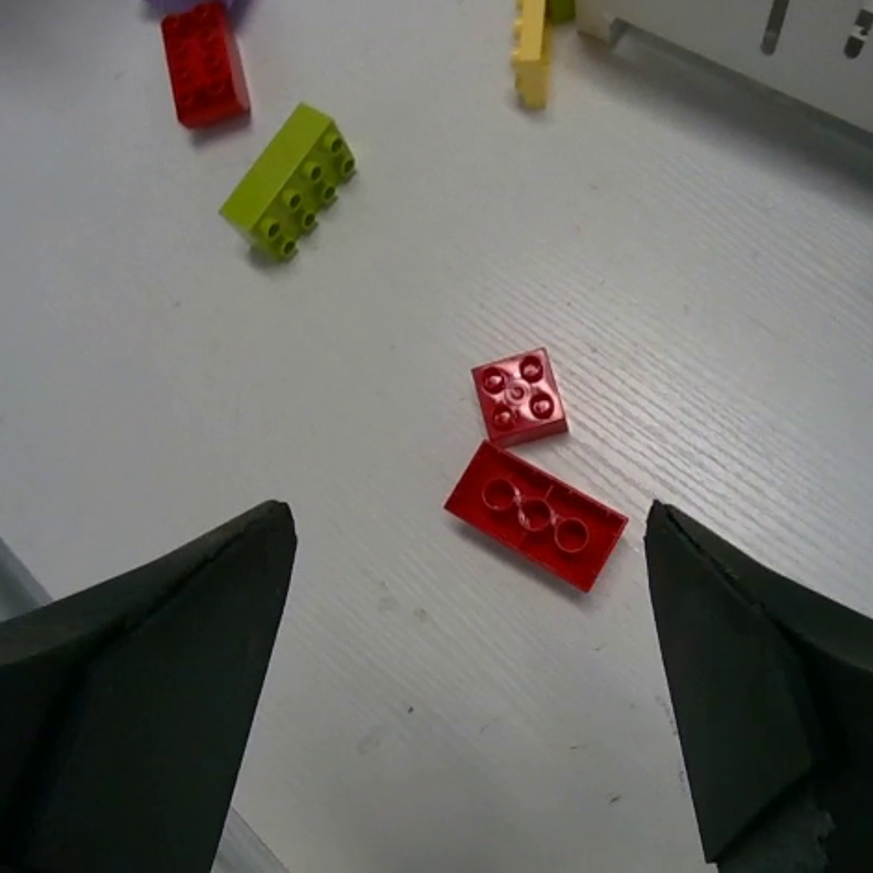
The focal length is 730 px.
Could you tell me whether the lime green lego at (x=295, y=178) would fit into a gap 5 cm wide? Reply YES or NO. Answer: YES.
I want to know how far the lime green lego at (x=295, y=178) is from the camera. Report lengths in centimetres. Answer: Approx. 32.2 cm.
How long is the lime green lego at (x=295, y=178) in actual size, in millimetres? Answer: Approx. 64 mm.
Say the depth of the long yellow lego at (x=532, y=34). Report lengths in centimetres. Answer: Approx. 31.6 cm.
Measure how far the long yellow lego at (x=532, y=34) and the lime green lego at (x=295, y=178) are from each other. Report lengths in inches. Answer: Approx. 4.8 in.
